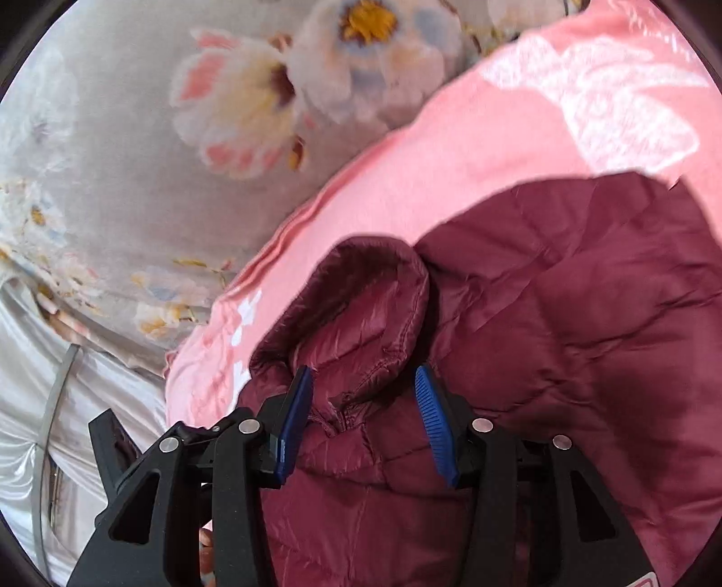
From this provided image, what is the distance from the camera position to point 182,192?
313mm

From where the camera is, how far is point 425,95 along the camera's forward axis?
0.29 m

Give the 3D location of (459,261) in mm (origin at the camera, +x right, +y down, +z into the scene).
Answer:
(57, -25, 157)

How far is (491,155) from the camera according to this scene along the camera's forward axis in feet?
0.63

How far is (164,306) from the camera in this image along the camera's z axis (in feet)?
1.80

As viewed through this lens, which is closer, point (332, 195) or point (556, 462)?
point (556, 462)

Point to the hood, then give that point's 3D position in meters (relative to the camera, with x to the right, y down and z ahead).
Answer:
(361, 312), at (-0.001, 0.007, 0.229)

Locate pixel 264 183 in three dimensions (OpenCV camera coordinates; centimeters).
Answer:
(-13.6, -16.7, 34.5)

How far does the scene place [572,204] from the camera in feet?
0.37

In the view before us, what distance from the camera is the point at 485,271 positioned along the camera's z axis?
143 millimetres

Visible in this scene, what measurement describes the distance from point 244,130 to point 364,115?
150mm

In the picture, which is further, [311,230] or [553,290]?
[311,230]

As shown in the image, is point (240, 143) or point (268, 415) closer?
point (268, 415)

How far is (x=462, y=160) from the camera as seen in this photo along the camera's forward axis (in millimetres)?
212

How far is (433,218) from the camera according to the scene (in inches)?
8.44

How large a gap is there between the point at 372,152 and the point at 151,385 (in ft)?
2.64

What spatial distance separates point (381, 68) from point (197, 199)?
302 mm

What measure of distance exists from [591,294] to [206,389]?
0.58 m
